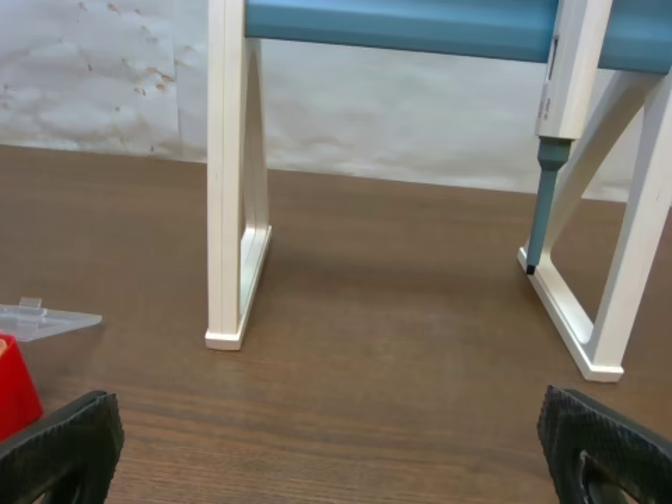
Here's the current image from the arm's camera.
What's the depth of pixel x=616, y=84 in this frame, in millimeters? 325 mm.
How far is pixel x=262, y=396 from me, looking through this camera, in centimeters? 31.1 cm.
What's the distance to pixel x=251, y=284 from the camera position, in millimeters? 390 mm.
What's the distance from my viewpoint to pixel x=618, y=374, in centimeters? 34.2 cm.
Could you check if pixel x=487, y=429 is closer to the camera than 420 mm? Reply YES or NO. YES.
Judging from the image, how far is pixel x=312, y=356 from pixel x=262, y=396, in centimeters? 5.2 cm.
